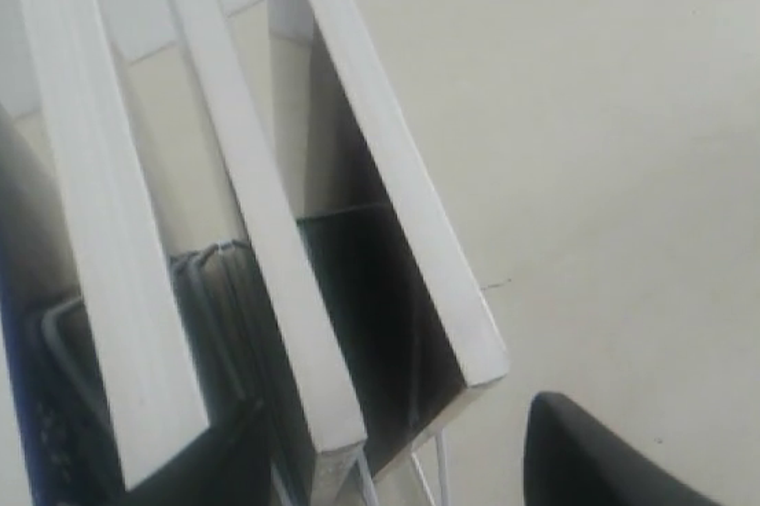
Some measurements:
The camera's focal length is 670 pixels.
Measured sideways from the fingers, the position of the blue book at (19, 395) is 7.7 cm left.
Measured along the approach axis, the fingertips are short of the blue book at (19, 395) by 2.0 cm.
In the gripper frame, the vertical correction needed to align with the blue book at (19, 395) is 0.5 cm up.
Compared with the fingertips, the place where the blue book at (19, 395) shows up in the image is higher.
